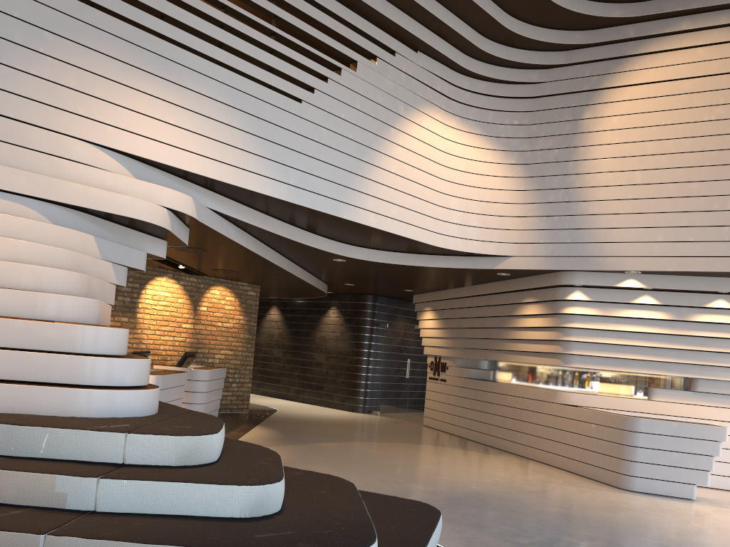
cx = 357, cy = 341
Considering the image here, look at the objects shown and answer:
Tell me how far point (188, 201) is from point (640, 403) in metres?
6.53

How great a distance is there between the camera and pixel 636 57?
7854 mm

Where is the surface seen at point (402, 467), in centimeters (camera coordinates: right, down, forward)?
(56, 159, 790)

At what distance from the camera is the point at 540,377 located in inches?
391

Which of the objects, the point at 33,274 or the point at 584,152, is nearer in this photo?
the point at 33,274

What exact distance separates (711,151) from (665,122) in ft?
2.17

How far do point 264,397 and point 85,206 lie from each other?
455 inches

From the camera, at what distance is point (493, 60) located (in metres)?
8.33

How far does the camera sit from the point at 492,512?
597 cm

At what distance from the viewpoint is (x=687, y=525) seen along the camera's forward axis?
612 cm

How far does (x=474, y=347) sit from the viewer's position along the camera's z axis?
11.1 meters

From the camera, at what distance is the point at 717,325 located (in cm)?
803

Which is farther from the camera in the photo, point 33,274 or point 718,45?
point 718,45

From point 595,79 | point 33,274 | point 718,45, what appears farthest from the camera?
point 595,79

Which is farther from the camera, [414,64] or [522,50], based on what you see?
[522,50]

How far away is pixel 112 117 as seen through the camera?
5.08 m

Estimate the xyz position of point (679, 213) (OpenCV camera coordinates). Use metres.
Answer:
(3.87, -1.54, 7.55)

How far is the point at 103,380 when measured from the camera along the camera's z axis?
3.74 meters

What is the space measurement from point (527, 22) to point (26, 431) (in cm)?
763

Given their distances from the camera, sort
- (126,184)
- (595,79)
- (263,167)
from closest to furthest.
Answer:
1. (126,184)
2. (263,167)
3. (595,79)

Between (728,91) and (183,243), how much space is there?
6.48 meters

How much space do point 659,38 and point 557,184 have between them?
6.70 ft

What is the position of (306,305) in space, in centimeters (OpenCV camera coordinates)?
(-126, -90, 1553)
